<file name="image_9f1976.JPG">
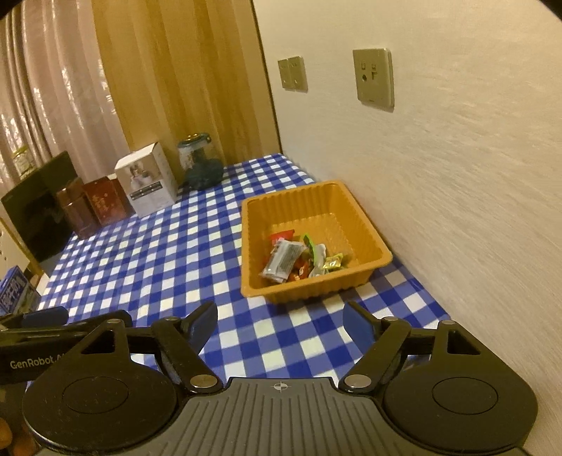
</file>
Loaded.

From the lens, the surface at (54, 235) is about ninety-three centimetres away.
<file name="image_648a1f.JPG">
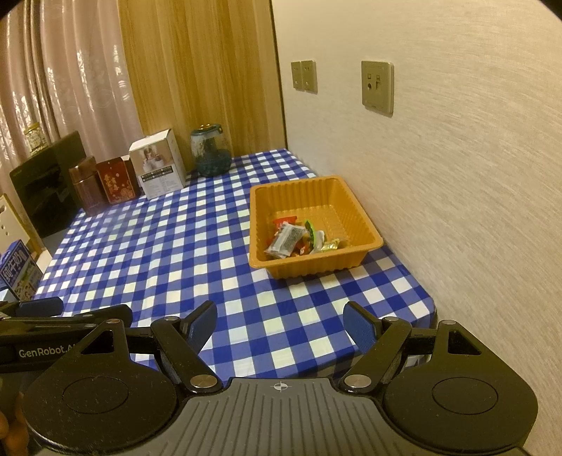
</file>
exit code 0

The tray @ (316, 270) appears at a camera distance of forty-four centimetres.
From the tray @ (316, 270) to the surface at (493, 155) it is thirty-two centimetres.
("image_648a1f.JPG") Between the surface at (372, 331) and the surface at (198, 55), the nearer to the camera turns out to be the surface at (372, 331).
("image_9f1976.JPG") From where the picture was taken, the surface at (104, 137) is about one hundred thirty-three centimetres away.
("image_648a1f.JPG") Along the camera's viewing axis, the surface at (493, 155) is twenty centimetres out.
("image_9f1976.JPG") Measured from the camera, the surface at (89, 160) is one hundred thirty-six centimetres away.
